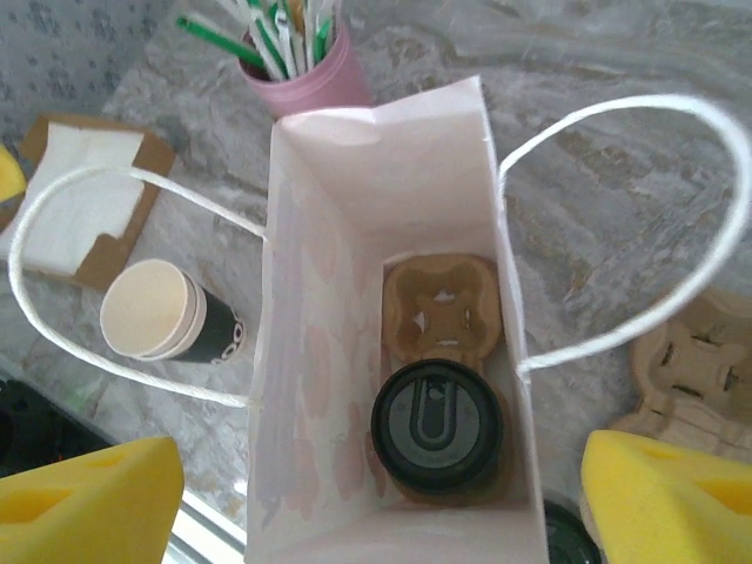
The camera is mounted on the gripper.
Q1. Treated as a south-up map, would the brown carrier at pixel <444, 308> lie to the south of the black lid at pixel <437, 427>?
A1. yes

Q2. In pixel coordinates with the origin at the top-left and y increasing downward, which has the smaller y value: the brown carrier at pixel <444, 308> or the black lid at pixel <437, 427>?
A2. the brown carrier

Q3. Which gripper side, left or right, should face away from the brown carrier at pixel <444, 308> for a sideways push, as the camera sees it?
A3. left

